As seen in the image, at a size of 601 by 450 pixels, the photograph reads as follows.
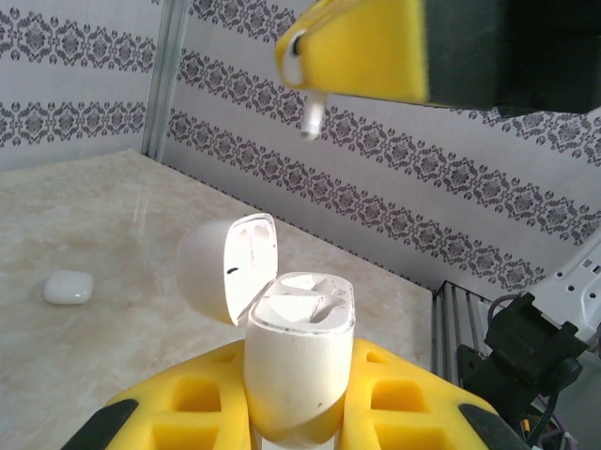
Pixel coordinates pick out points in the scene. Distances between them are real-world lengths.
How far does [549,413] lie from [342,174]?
50.7cm

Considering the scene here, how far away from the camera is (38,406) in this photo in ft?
0.963

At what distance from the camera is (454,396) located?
6.5 centimetres

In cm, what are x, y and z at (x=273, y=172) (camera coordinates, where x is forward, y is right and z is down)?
(81.0, -4.5, -12.3)

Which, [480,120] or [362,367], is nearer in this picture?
[362,367]

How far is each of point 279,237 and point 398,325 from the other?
0.855 ft

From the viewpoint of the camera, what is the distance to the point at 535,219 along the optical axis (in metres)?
0.662

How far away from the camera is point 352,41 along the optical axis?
0.350 ft

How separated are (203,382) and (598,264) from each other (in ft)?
1.414

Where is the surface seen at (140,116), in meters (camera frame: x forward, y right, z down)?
(0.825, -0.346, -0.251)

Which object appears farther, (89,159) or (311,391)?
(89,159)

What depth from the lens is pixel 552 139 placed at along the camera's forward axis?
0.615 meters

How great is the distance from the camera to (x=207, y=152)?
0.852 metres

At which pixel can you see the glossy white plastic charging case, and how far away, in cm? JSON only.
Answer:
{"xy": [299, 375], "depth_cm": 6.2}

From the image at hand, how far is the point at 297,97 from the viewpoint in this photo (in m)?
0.741

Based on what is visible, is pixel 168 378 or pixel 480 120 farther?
pixel 480 120

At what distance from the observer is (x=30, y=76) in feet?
1.871

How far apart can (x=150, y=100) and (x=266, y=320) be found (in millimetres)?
883
